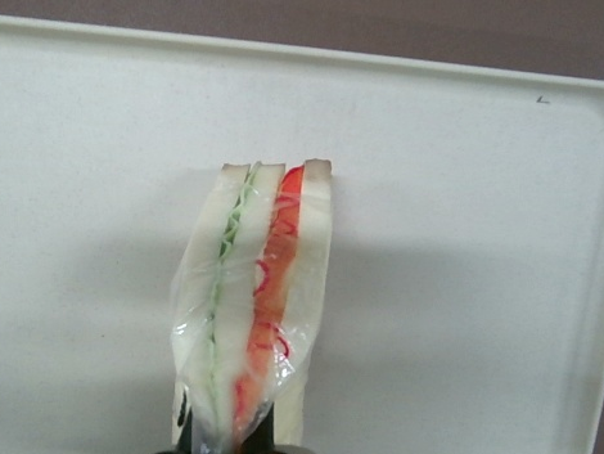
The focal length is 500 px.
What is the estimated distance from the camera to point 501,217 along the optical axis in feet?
0.812

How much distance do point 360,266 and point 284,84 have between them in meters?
0.091

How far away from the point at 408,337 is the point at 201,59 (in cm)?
16.3

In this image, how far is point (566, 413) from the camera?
265mm

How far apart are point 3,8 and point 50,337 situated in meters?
0.145

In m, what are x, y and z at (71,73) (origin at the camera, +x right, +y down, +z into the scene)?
(-0.100, -0.066, 0.214)

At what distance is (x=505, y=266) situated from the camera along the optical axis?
251mm

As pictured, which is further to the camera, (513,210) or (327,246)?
(513,210)

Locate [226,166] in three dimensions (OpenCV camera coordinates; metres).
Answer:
(-0.031, -0.025, 0.208)

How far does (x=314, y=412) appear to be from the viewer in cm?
24.5

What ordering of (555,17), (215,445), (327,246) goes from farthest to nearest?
(555,17) → (327,246) → (215,445)

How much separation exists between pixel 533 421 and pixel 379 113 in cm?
18.0

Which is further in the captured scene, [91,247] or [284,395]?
[91,247]

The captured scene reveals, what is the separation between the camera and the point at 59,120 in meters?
0.215

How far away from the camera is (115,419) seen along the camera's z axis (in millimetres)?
233

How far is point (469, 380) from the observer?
255 mm

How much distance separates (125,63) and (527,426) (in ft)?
0.878

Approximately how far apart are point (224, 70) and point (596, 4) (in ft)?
0.567

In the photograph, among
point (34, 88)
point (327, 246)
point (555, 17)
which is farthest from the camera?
point (555, 17)

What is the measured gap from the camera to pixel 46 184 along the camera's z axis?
217 millimetres

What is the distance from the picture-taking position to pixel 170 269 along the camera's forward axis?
22.9 centimetres

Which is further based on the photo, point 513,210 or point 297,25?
point 513,210

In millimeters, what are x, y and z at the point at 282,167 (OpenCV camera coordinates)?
(-8, -23, 200)
